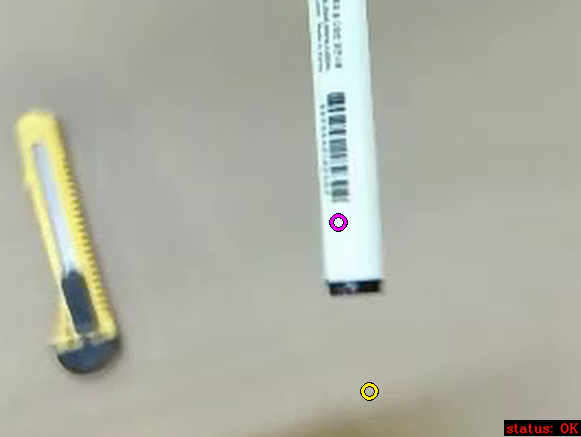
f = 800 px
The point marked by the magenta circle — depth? 12.7 cm
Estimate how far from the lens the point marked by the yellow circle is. 42.4 cm
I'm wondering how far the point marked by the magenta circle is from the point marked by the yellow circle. 31.3 cm
